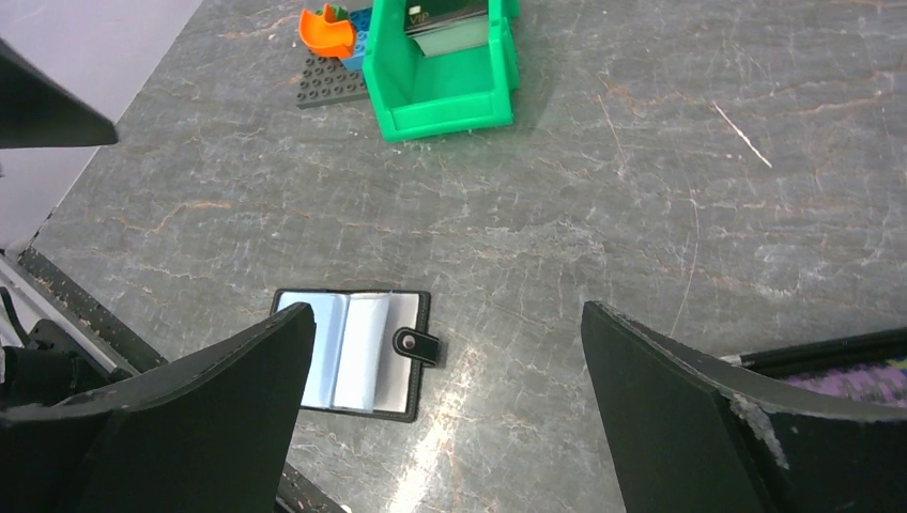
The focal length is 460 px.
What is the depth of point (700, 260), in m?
0.324
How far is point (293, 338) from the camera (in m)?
0.128
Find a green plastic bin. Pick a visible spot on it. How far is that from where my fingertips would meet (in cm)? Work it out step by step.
Where the fingertips would meet: pixel (447, 311), depth ≈ 14.9 cm
Green plastic bin: pixel (455, 107), depth ≈ 39.1 cm
Forward = object depth − fingertip depth = 39.1 − 14.9 = 24.2 cm
Right of the fingertips ≈ 0.4 cm
Down from the fingertips ≈ -14.5 cm
Straight-line distance = √(forward² + right² + down²) = √(24.2² + 0.4² + (-14.5)²) = 28.2 cm
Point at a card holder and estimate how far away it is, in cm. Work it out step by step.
Position in the image: (375, 346)
Edge pixels: (353, 415), (356, 291)
Size in the image = √((356 − 353)² + (415 − 291)²) = 124 px
True size ≈ 10.2 cm
Depth = focal length × true size ÷ size in the image = 460 × 10.2 ÷ 124 = 37.8 cm
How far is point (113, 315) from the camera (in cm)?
50.8
